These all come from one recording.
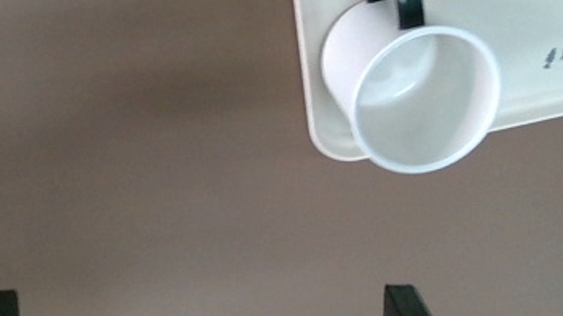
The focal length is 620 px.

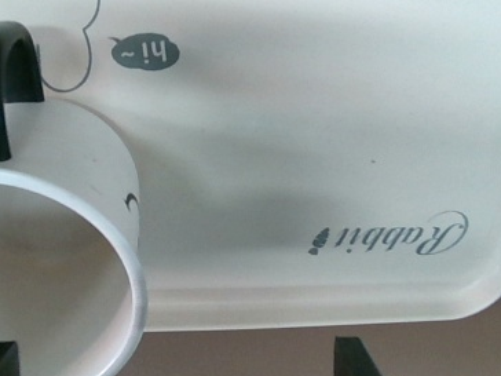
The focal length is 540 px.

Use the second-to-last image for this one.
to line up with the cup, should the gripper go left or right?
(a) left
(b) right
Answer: b
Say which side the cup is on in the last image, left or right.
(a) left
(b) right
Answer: a
